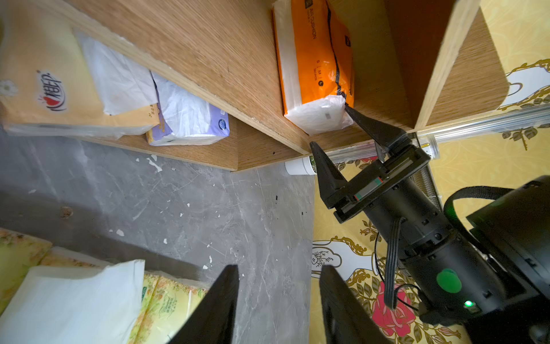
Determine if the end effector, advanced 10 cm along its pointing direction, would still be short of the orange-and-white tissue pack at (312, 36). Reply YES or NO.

YES

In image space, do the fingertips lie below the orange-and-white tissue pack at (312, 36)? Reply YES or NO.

YES

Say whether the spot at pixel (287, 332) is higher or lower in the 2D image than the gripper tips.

lower

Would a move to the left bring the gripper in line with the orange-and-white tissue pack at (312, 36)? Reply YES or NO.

NO

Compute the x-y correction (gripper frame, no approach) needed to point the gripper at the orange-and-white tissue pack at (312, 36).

right: 4.3 cm; up: 11.4 cm

